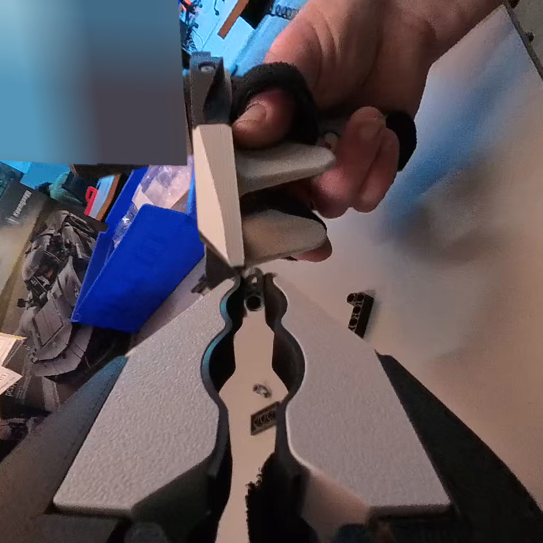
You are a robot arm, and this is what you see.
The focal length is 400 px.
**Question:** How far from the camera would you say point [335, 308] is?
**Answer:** 27.4 cm from the camera.

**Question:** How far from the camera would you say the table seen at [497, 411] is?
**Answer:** 16.3 cm from the camera.

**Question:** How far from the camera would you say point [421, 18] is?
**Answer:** 23.3 cm from the camera.

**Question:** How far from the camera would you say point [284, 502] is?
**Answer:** 22.2 cm from the camera.

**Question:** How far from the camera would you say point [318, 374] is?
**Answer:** 8.7 cm from the camera.

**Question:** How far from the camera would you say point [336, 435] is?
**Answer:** 7.2 cm from the camera.

